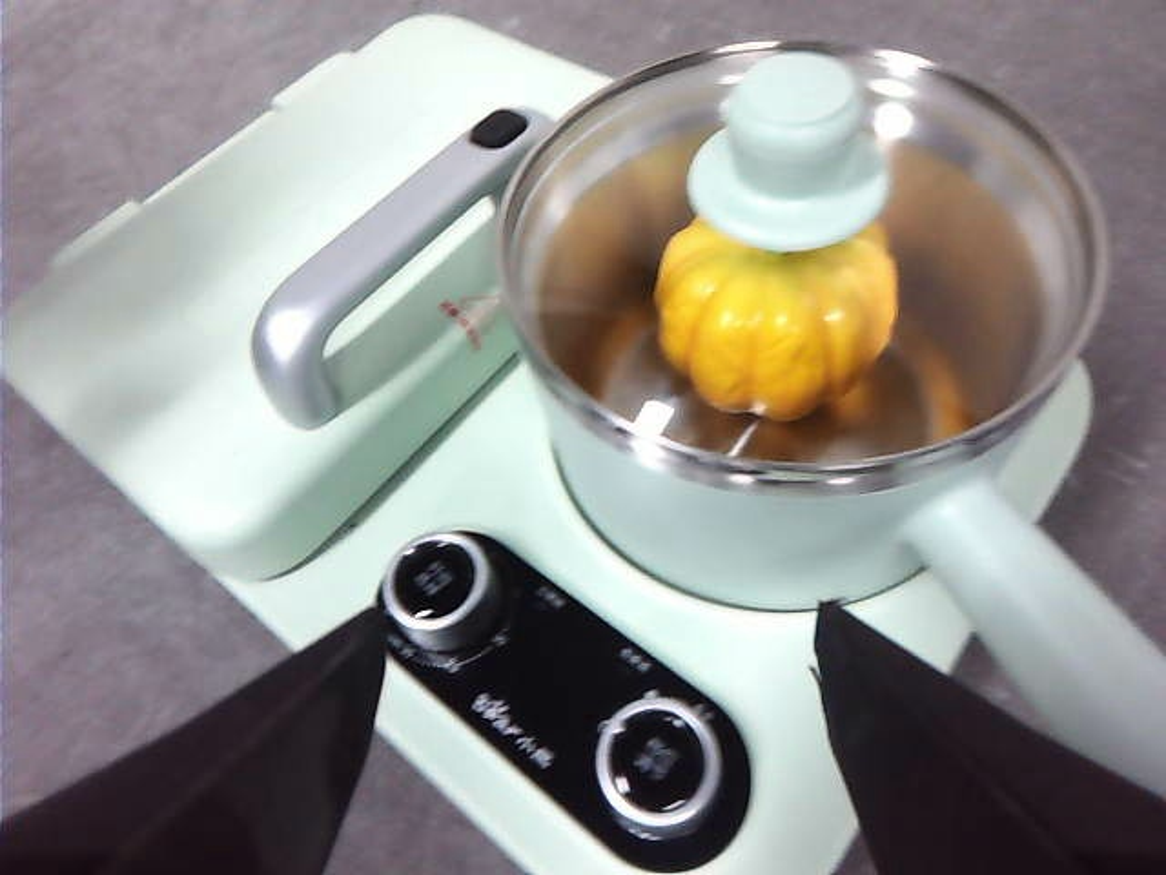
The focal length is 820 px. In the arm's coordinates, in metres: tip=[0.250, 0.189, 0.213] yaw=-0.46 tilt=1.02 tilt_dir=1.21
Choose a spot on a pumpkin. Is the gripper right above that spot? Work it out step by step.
Pumpkin: pixel (773, 329)
Spot straight below the gripper: (667, 813)
Offset right in the picture ≈ 0.043 m
Offset up in the picture ≈ 0.133 m
Picture right, in the arm's axes = (cos(yaw), sin(yaw)) = (cos(-0.46), sin(-0.46)) = (0.896, -0.444)
Picture up, in the arm's axes = (-sin(yaw), cos(yaw)) = (0.444, 0.896)
Move = offset right × picture right + offset up × picture up = 0.043 × (0.896, -0.444) + 0.133 × (0.444, 0.896) = (0.098, 0.100) m
New position = tip + move = (0.250, 0.189) + (0.098, 0.100) = (0.348, 0.289) m
Length of the move = √(0.098² + 0.100²) = 0.140 m
Lined up (within 0.02 m)? 0.140 ≥ 0.02, so no
